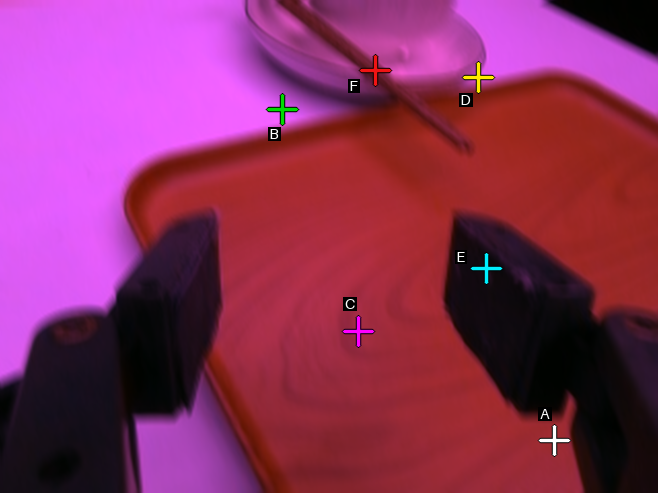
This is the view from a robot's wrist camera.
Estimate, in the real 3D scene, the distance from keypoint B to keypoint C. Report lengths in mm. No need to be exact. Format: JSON {"value_mm": 164}
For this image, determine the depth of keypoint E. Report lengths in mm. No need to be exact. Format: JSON {"value_mm": 92}
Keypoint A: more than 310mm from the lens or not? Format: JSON {"value": false}
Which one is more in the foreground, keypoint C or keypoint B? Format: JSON {"value": "keypoint C"}
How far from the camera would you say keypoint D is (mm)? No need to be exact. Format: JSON {"value_mm": 373}
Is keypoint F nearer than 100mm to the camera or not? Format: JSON {"value": false}
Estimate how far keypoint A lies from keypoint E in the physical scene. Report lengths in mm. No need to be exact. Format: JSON {"value_mm": 110}
